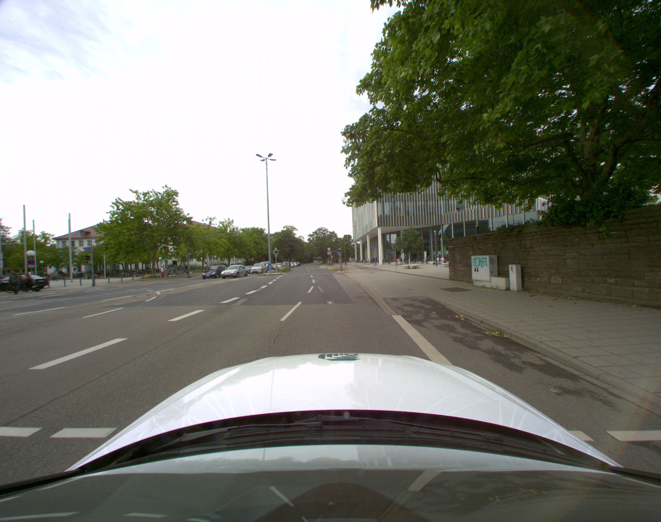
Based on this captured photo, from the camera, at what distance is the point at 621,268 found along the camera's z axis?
619 centimetres

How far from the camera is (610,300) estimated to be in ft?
21.0

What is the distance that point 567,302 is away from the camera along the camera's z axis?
657 centimetres

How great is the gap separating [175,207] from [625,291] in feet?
130

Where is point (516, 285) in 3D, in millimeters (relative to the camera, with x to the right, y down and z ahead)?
(6616, 923, 9008)

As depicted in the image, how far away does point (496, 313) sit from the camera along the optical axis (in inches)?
240

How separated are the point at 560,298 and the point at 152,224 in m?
37.9

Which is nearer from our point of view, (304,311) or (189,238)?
(304,311)

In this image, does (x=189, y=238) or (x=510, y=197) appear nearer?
(x=510, y=197)

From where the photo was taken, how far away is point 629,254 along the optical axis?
6.00 m

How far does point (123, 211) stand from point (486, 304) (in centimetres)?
3942

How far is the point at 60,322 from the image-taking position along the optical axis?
260 inches

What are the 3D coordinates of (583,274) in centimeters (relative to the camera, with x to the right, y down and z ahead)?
(707, 41, 704)

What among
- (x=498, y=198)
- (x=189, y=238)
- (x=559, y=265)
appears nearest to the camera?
(x=559, y=265)

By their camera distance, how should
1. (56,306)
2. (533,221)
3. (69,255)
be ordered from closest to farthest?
1. (533,221)
2. (56,306)
3. (69,255)

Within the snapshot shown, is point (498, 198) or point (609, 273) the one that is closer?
point (609, 273)

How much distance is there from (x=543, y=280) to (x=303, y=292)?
9.37 metres

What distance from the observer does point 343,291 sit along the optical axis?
40.0ft

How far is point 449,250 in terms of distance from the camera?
550 inches

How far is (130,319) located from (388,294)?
8.59m

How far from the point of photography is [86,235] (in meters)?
78.0

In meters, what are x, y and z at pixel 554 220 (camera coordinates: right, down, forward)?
(6.65, -1.18, 7.51)

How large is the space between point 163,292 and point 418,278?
15133 millimetres
